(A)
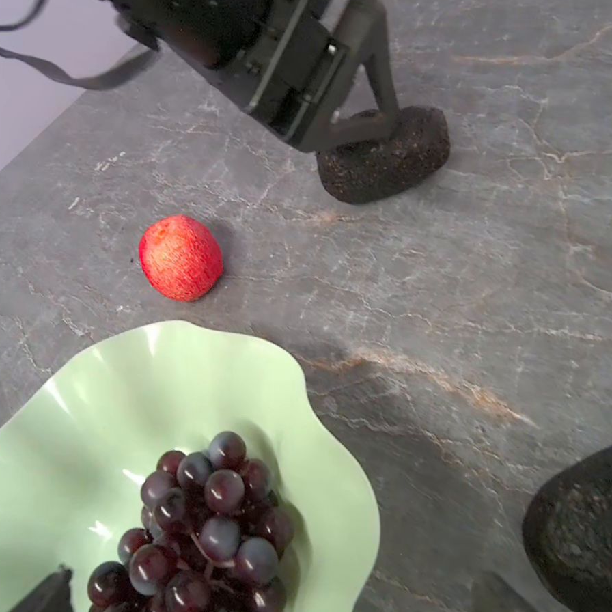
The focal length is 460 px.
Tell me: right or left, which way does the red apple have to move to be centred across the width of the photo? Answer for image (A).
right
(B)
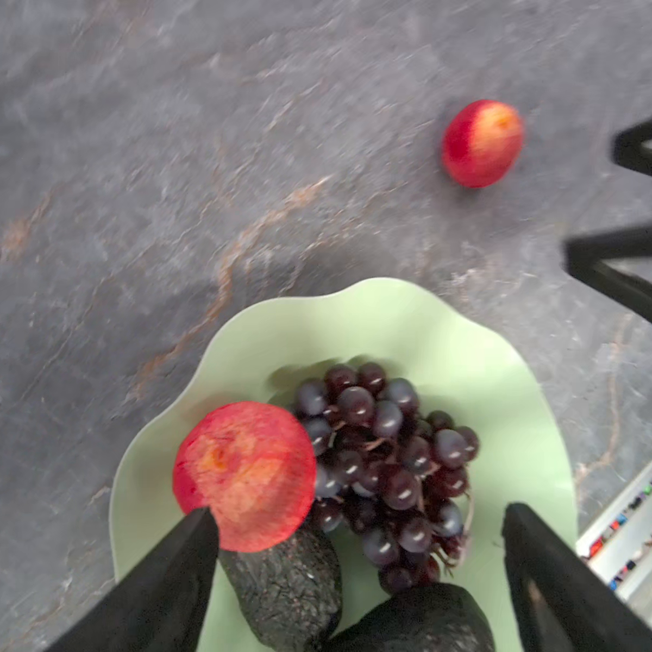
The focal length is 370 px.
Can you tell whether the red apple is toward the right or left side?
right
